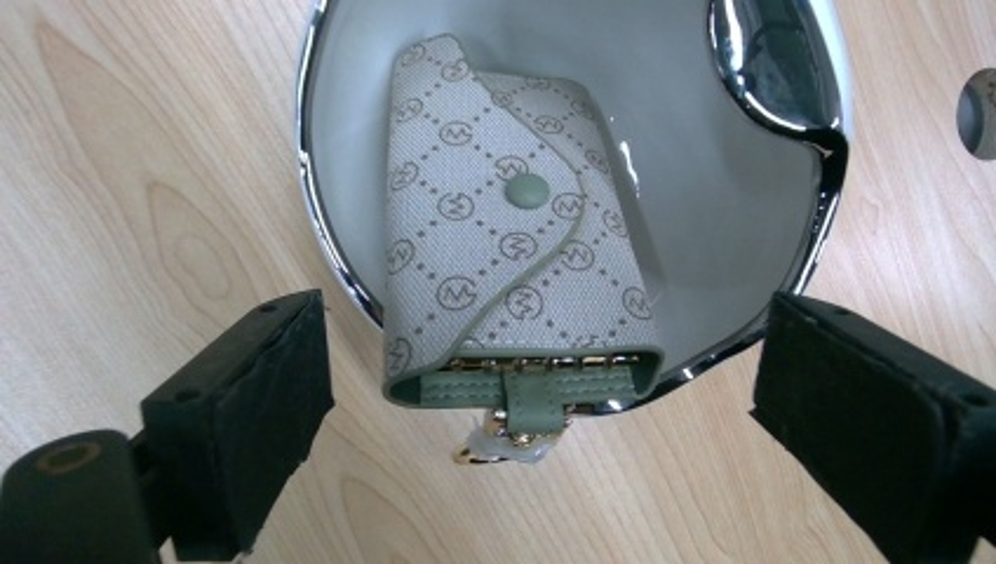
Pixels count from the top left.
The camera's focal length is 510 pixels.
The beige patterned key pouch: how wide? Give it in millimeters. Format: JSON

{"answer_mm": 59}

